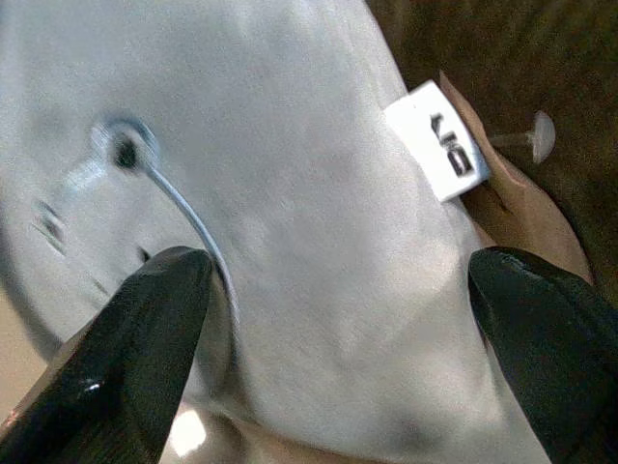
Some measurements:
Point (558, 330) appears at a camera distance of 8cm.
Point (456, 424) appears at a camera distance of 10cm.
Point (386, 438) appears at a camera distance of 10cm.
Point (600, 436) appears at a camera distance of 6cm.
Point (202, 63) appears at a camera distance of 9cm.
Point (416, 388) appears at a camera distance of 10cm.
